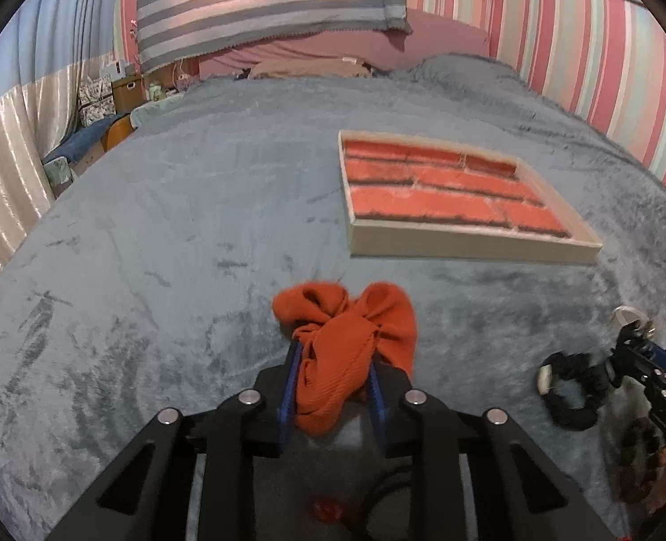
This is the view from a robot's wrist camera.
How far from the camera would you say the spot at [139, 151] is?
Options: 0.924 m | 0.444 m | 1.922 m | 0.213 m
0.444 m

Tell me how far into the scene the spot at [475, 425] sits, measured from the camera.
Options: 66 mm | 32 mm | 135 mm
66 mm

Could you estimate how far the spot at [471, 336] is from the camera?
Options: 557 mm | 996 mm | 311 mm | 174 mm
174 mm

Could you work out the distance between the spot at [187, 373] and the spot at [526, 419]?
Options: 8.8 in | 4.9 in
8.8 in

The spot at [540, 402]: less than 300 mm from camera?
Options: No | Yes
Yes

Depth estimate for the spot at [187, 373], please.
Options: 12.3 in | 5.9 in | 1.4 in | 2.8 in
5.9 in

